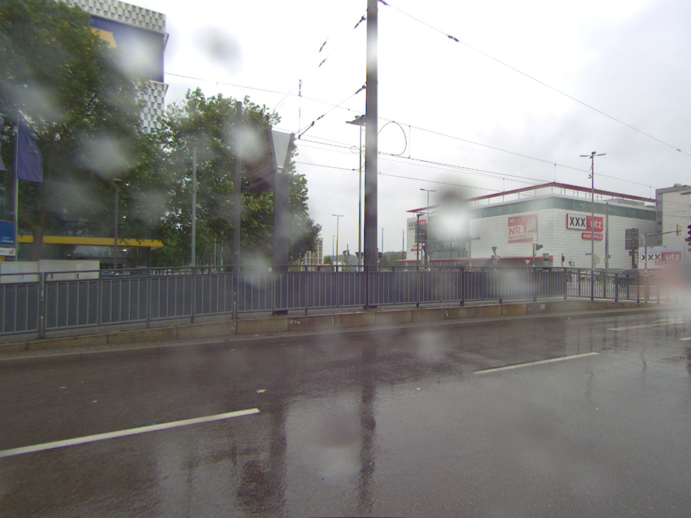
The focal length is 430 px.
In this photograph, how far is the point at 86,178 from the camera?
3048cm

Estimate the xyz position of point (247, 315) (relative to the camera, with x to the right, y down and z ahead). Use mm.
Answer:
(-1784, 993, 7841)

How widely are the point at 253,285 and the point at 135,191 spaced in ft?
90.2

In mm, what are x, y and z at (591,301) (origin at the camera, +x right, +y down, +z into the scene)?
(7777, 1301, 13201)

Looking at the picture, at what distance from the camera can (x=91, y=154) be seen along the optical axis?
30898 millimetres

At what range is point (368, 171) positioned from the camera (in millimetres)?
9837

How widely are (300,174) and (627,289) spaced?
30.9 metres

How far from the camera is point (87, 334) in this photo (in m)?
6.61

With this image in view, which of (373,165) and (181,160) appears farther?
(181,160)

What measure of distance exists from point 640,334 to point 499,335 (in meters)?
7.84

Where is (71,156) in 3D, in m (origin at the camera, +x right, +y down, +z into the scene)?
(-19.88, -7.14, 31.69)

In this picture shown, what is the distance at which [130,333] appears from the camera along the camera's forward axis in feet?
22.6

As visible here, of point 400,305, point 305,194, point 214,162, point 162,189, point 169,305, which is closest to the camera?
point 169,305

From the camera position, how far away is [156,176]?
3210 centimetres

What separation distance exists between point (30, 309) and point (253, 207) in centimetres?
2876

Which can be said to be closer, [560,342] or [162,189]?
[560,342]

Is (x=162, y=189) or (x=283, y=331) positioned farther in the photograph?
(x=162, y=189)

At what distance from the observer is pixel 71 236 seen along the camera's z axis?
47.7 meters

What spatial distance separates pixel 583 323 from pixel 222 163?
115 ft

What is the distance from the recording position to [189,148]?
760 cm

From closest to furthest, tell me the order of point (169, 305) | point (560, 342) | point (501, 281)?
point (169, 305)
point (501, 281)
point (560, 342)

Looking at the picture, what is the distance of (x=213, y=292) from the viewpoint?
7.64 meters

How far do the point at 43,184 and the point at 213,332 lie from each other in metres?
32.5
